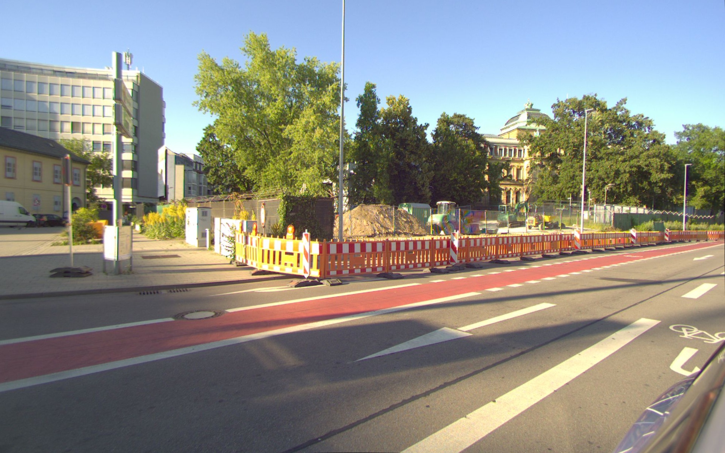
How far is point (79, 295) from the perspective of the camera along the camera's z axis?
7908mm

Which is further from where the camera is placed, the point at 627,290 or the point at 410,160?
the point at 410,160

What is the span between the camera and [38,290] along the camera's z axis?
7.88 meters

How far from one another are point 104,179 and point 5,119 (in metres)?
23.6

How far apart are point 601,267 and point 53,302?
15526 millimetres

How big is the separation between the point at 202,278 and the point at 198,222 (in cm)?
870

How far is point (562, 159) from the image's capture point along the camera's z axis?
75.2m

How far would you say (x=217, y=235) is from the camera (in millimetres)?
15348

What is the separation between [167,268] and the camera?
11.0 m

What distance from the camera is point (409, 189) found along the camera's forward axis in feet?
167

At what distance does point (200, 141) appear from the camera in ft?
164

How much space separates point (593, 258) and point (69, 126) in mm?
84246

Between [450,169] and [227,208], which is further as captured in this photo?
[450,169]

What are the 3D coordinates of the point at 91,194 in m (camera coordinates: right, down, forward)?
(-42.23, -4.19, 59.41)

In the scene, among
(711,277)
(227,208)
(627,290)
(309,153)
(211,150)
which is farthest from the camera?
(211,150)

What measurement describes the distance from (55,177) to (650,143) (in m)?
88.9

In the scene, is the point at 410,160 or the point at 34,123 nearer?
the point at 410,160

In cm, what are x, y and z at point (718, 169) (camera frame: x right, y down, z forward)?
(6670, -932, 6939)

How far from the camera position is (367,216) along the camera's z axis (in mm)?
24889

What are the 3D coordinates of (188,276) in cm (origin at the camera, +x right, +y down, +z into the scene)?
(-446, 138, 989)

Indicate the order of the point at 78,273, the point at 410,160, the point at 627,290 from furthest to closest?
the point at 410,160
the point at 78,273
the point at 627,290

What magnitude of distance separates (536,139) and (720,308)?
69254mm

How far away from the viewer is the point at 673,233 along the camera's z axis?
35777mm
